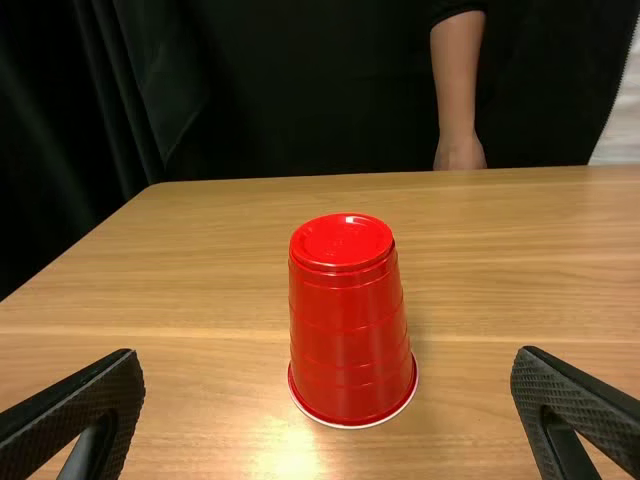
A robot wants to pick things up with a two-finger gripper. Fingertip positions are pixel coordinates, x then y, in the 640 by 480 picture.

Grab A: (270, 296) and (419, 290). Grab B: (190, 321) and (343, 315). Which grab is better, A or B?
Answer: A

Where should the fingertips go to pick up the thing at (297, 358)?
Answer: [[271, 296], [418, 285]]

